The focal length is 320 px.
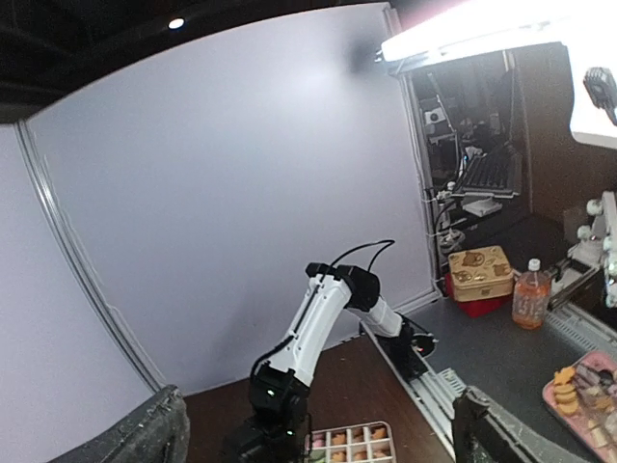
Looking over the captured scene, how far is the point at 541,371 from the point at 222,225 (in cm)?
89.8

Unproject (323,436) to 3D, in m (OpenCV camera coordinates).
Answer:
(0.015, 0.429, 0.628)

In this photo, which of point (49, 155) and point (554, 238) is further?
point (554, 238)

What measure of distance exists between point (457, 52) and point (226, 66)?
1.712ft

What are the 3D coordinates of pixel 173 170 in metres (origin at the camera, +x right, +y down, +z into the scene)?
(-0.356, -0.176, 0.742)

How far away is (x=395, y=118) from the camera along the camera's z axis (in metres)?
0.83

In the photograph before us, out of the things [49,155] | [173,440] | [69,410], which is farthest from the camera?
[49,155]

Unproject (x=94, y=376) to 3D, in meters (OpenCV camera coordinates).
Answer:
(-0.568, 0.347, 0.651)

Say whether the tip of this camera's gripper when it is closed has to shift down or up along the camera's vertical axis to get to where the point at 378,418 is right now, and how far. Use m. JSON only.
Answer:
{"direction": "down", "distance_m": 0.365}

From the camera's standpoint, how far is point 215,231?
32.30 inches

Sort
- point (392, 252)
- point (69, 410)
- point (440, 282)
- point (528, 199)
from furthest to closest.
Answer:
1. point (528, 199)
2. point (440, 282)
3. point (392, 252)
4. point (69, 410)

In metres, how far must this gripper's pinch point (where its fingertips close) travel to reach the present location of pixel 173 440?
0.05

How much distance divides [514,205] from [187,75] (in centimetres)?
306.7

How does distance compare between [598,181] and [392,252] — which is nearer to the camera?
[392,252]

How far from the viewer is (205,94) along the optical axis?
0.70m

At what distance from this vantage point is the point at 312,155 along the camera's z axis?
814 mm

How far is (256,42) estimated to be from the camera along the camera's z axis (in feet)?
2.24

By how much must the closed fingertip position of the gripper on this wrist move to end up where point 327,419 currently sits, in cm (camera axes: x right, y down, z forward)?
(2.5, 38.4, 62.6)

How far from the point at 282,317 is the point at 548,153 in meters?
2.83

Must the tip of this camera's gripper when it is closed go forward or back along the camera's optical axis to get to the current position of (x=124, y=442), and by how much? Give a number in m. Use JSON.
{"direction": "back", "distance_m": 0.035}

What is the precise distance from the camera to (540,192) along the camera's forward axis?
8.745 ft

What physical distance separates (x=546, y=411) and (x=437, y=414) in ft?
0.85

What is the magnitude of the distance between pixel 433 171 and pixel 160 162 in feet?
2.44

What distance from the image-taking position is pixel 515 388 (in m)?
0.62

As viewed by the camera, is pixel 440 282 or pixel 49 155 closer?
pixel 49 155

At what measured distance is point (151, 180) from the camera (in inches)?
28.98

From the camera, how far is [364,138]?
82.9cm
